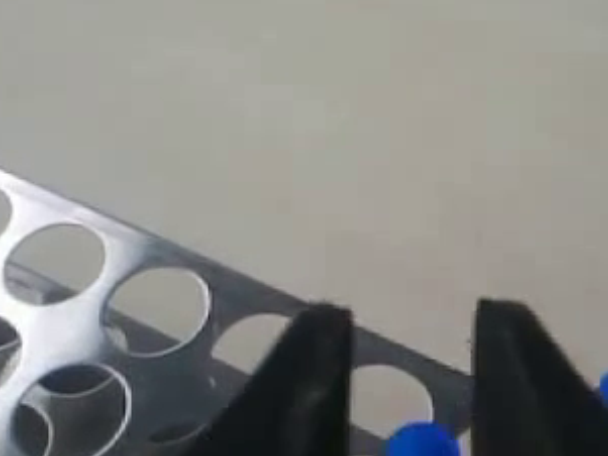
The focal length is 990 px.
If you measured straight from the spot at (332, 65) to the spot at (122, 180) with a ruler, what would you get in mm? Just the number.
94
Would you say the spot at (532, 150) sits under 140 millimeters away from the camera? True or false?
False
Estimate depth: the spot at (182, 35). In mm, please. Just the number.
407
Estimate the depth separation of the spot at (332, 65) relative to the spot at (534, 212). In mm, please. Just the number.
53
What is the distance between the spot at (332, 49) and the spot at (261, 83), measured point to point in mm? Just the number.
34
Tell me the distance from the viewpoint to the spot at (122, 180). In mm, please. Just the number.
357
